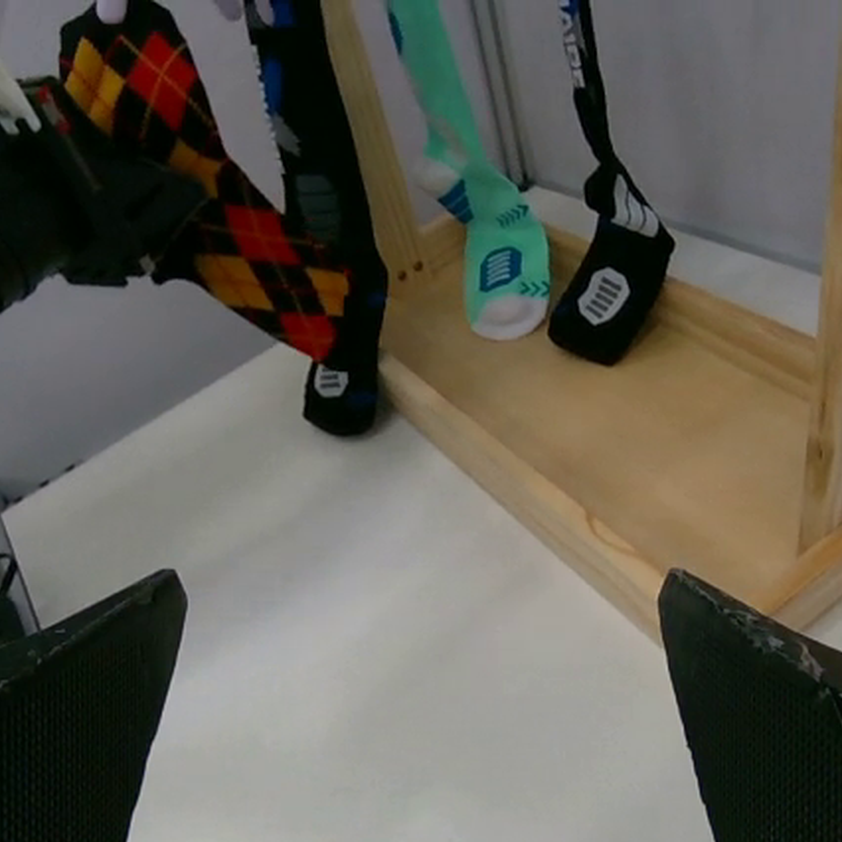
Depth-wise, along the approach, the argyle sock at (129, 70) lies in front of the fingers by thirty-six centimetres.
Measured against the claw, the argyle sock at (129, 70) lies left.
